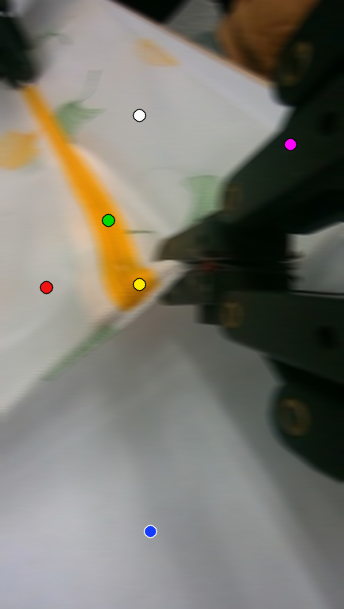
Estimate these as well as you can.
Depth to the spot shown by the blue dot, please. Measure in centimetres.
10.6 centimeters.
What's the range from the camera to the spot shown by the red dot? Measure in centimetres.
16.1 centimeters.
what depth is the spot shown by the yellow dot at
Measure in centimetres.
11.2 centimeters.
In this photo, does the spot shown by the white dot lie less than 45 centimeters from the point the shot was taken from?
Yep.
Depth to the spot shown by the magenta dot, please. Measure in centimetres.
5.4 centimeters.
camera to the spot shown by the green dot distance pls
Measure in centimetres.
16.7 centimeters.
